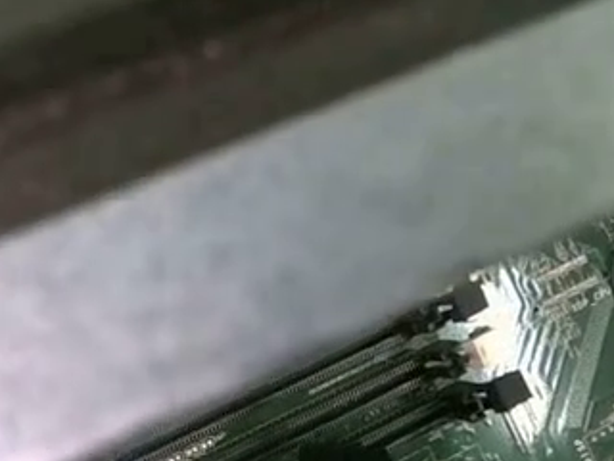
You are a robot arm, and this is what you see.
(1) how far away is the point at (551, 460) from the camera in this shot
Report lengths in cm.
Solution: Maybe 17.9cm.
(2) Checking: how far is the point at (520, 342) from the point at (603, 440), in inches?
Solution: Best guess: 1.2in.
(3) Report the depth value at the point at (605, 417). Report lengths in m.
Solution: Roughly 0.182m.
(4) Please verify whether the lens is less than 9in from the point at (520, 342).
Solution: yes
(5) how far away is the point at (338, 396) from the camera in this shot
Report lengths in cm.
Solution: Depth: 17.1cm.
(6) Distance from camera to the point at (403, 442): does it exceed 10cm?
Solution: yes
